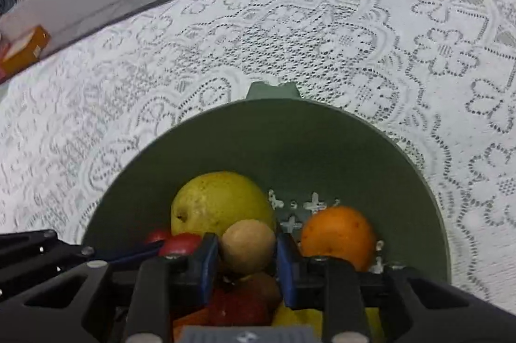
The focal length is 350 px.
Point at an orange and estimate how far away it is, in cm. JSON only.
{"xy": [340, 231], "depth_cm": 18.4}
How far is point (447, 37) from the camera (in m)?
0.280
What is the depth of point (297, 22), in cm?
36.1
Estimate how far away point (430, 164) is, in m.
0.225
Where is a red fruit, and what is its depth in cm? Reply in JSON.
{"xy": [231, 309], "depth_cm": 17.5}
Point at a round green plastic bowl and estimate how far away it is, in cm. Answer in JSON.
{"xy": [306, 153], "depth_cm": 21.2}
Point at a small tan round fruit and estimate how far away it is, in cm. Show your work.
Location: (246, 243)
Opposite edges: (247, 219), (247, 274)
Size in the image = 274 - 219 = 55 px
True size ≈ 2.3 cm
Distance from the camera = focal length · true size / size in the image = 350 · 2.3 / 55 = 14.6 cm
